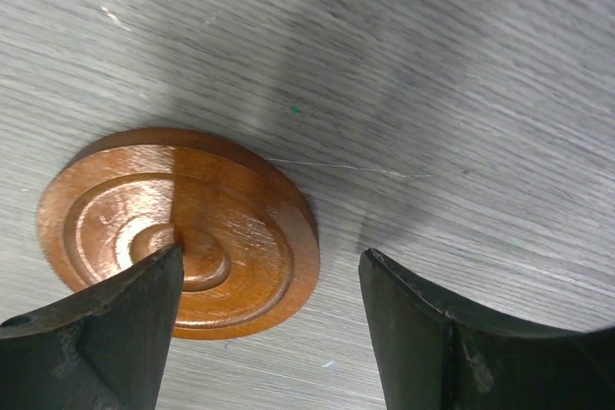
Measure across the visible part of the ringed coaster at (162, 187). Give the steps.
Real size ≈ 10.7 cm
Opposite edges: (59, 174), (314, 288)
Size in the image = √((314 - 59)² + (288 - 174)²) = 279 px
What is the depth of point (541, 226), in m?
0.142
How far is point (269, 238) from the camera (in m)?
0.139
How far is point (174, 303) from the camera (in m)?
0.138
